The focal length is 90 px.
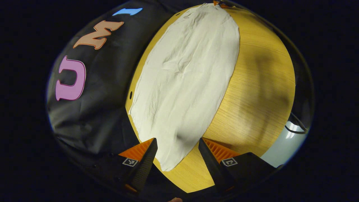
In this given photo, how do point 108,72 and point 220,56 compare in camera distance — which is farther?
point 108,72

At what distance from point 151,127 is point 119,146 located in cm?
59.5

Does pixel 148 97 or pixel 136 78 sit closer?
pixel 148 97

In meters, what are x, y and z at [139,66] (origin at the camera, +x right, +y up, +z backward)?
(-0.245, 0.258, -0.477)

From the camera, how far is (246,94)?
0.09 meters

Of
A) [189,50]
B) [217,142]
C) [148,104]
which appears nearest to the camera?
[217,142]

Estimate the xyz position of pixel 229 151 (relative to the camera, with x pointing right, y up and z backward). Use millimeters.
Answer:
(62, -67, -82)

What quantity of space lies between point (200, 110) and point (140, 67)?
49.2 centimetres

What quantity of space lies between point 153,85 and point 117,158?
0.24 metres

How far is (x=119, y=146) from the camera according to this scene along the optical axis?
0.53 meters

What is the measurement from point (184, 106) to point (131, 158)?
127 millimetres

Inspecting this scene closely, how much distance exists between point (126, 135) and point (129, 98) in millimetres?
344

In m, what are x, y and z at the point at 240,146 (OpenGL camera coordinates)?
(0.084, -0.066, -0.088)

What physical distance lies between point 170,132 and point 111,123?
57.8cm

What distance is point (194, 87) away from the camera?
0.15 metres

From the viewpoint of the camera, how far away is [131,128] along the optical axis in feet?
2.02

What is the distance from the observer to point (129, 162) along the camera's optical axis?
6.3cm

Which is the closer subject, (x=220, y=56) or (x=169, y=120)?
(x=220, y=56)

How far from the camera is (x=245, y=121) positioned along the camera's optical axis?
0.09m

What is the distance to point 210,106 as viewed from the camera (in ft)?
0.42

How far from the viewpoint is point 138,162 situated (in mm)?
67

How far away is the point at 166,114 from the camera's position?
19.5 cm

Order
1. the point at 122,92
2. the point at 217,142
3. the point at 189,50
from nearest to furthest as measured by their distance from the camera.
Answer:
1. the point at 217,142
2. the point at 189,50
3. the point at 122,92
